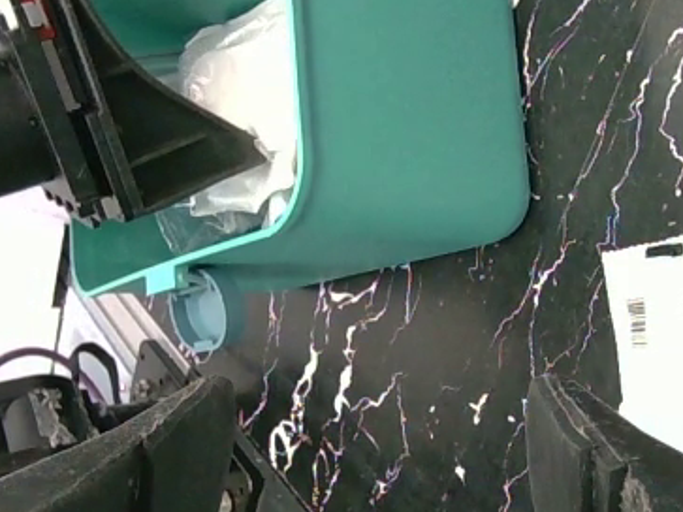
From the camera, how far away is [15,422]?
18.75 inches

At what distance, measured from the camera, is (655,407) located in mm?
261

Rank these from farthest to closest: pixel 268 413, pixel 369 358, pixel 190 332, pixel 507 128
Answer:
1. pixel 268 413
2. pixel 369 358
3. pixel 190 332
4. pixel 507 128

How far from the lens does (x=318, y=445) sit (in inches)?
17.14

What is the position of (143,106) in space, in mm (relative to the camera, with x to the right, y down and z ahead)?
(-87, -66, 345)

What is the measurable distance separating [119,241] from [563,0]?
0.854 ft

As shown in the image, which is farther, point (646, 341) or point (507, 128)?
point (507, 128)

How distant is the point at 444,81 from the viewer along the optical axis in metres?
0.29

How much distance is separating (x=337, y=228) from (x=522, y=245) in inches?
3.93

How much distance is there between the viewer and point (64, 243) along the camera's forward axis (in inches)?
30.87

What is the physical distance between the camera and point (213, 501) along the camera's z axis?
13.1 centimetres

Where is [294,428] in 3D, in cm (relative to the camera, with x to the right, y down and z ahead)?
(-2.9, 10.7, 45.8)

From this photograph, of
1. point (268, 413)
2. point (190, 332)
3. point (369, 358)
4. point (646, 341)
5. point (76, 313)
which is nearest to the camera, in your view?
point (646, 341)

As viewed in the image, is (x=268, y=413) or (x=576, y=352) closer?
(x=576, y=352)

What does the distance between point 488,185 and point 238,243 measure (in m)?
0.11

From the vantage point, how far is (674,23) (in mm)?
268

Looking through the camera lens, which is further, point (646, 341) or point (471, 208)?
point (471, 208)

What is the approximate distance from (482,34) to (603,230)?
97 millimetres

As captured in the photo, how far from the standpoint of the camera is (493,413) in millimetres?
329

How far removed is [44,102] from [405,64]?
14.4cm

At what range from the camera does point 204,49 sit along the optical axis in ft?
1.38

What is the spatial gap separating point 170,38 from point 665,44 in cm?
28.1

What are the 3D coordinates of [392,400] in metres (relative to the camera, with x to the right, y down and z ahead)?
(0.027, 0.076, 0.386)
